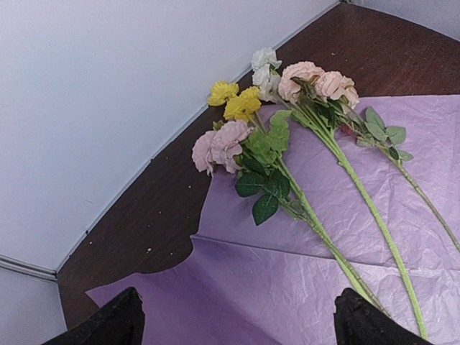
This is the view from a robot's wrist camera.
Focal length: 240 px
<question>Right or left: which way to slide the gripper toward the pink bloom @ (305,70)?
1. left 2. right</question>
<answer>2</answer>
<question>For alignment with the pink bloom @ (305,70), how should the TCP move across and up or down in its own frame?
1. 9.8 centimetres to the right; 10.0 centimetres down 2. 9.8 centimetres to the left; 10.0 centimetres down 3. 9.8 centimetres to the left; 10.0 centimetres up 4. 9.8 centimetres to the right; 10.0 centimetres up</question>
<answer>4</answer>
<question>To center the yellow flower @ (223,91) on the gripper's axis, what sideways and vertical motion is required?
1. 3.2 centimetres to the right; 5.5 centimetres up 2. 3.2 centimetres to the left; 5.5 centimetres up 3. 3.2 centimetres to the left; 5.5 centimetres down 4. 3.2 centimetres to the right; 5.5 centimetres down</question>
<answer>2</answer>
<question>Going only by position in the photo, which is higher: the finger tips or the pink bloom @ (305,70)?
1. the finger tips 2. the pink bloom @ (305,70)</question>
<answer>2</answer>
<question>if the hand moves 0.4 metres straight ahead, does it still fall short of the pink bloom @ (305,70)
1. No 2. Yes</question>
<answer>1</answer>
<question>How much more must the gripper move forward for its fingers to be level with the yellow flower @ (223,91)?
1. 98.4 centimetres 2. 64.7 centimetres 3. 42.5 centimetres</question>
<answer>3</answer>
